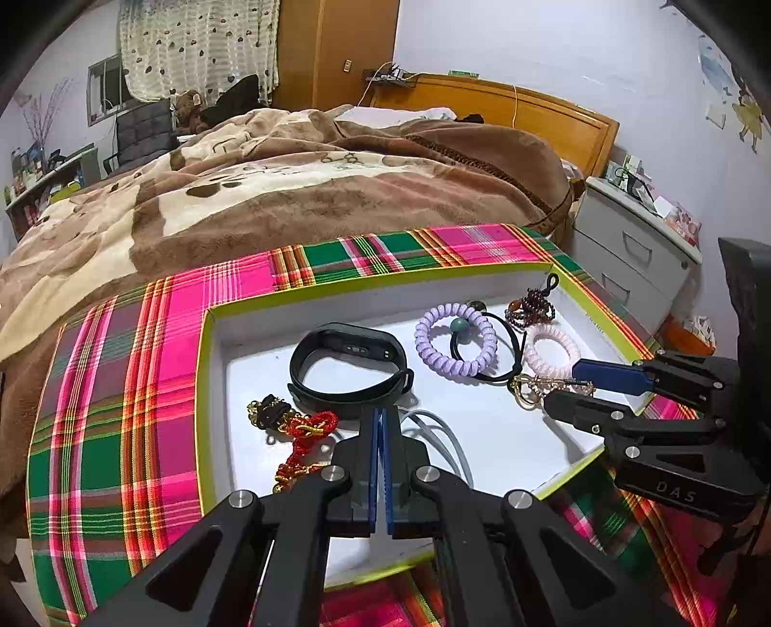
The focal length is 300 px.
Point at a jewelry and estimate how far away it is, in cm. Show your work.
Pixel: (434, 360)
Endpoints: (414, 335), (497, 343)
Size in the image = sqrt((497 - 414)**2 + (343 - 335)**2) = 83 px
Actual size ~ 5.3 cm
Depth = focal length * actual size / size in the image = 300 * 5.3 / 83 = 19.2 cm
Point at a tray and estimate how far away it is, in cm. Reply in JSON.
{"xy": [512, 447], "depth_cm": 14.5}
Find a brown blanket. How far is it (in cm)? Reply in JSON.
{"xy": [266, 179], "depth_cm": 53.9}
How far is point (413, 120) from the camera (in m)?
0.868
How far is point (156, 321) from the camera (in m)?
0.183
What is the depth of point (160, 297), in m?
0.202
